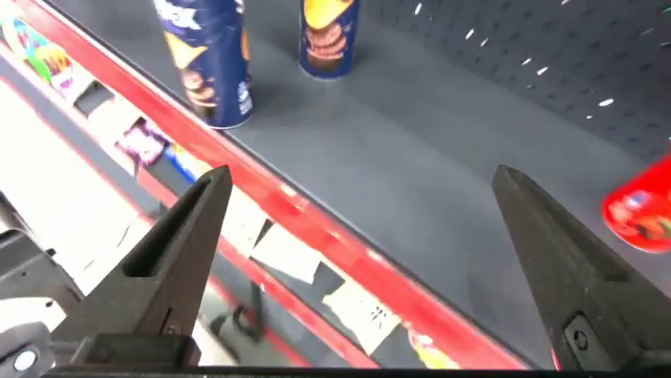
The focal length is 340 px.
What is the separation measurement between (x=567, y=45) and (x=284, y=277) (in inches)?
23.41

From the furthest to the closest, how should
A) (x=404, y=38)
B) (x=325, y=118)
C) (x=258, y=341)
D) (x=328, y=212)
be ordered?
1. (x=258, y=341)
2. (x=404, y=38)
3. (x=325, y=118)
4. (x=328, y=212)

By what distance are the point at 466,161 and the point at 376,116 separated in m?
0.110

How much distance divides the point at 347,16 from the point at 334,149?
0.443 feet

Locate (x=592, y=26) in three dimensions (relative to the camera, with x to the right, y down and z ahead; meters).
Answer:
(0.266, -0.171, 0.351)

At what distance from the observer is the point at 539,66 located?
0.405m

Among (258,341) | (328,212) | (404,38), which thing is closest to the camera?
(328,212)

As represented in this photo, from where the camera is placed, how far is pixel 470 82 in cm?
44.1

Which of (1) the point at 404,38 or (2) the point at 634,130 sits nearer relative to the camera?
(2) the point at 634,130

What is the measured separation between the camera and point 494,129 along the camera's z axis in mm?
398

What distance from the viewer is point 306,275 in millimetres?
699

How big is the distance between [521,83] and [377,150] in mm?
222

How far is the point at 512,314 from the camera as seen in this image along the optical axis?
0.280 m

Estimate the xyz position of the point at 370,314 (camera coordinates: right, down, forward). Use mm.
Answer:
(69, 236, 658)

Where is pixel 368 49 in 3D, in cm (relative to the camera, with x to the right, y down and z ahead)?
(4.5, -18.9, 45.6)

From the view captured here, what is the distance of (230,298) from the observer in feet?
3.581

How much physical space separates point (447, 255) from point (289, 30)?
1.173ft

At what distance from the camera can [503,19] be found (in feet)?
1.306

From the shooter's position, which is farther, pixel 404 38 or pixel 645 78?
pixel 404 38

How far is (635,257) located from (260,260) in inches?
23.57

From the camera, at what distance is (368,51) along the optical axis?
1.490 feet

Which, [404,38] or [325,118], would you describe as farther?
[404,38]

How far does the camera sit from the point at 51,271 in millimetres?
394
